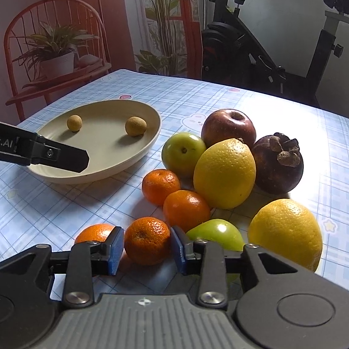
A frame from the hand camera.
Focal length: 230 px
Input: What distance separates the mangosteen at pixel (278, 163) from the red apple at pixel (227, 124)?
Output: ~6.5 centimetres
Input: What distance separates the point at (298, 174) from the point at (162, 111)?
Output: ~25.2 centimetres
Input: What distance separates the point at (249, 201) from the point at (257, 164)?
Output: ~3.9 centimetres
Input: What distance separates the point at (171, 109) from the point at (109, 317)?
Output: ~36.1 centimetres
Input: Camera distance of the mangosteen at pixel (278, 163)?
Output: ~19.2 centimetres
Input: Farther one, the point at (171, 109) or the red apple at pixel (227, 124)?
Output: the point at (171, 109)
